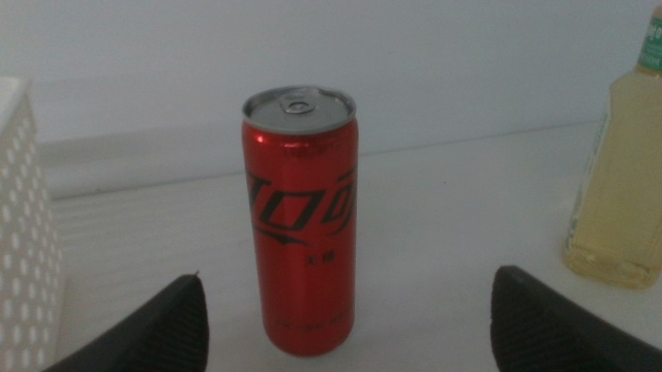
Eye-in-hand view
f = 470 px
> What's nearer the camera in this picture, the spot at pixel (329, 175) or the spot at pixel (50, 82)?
spot at pixel (329, 175)
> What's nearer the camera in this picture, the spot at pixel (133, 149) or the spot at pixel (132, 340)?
spot at pixel (132, 340)
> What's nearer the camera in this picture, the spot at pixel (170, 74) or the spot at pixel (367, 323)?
spot at pixel (367, 323)
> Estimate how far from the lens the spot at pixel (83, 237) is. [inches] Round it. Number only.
16
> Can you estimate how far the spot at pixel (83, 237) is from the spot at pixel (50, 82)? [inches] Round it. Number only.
5
